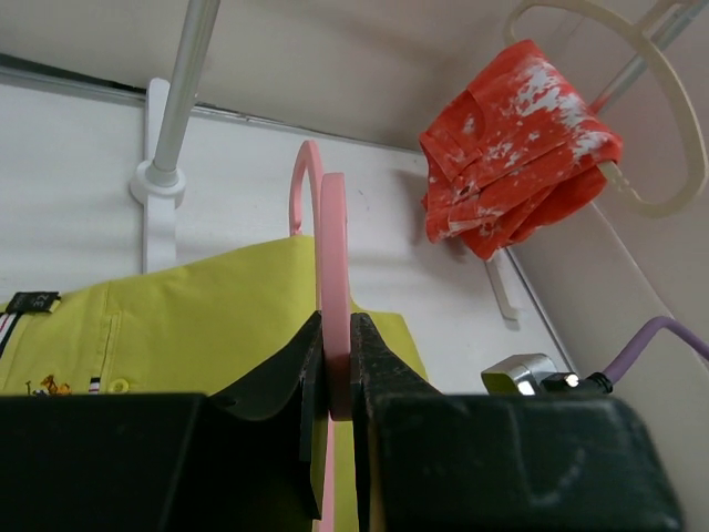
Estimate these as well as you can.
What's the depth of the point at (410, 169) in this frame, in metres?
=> 0.786 metres
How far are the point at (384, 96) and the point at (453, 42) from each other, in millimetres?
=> 136 millimetres
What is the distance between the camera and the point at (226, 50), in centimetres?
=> 59.4 centimetres
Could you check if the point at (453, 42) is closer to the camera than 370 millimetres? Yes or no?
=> No
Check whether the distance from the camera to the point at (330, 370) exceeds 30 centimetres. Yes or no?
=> No
